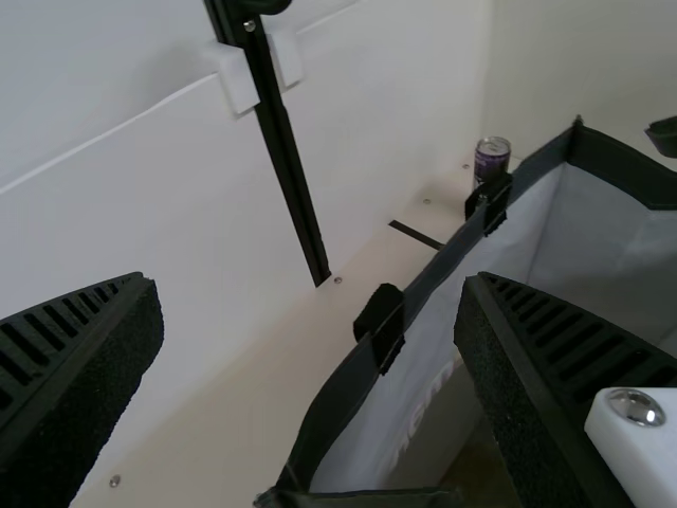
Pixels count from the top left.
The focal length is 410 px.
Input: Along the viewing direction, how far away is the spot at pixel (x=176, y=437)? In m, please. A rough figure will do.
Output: 0.60
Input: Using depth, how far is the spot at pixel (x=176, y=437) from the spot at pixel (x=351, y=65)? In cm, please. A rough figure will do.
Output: 59
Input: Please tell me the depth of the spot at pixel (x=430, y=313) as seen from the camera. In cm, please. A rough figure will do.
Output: 25
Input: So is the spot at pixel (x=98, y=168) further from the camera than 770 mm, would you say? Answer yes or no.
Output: no
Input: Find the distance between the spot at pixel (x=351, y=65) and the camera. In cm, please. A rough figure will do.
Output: 56
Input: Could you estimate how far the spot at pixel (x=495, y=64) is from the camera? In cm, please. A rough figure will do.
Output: 80
